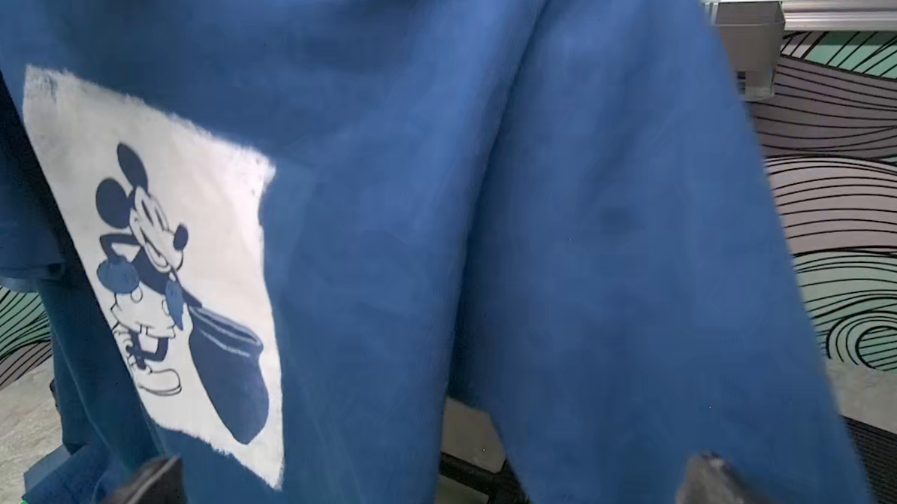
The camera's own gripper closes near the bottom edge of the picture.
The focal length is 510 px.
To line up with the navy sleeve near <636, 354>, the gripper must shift right.
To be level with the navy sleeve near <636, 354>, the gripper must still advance 3.6 cm.
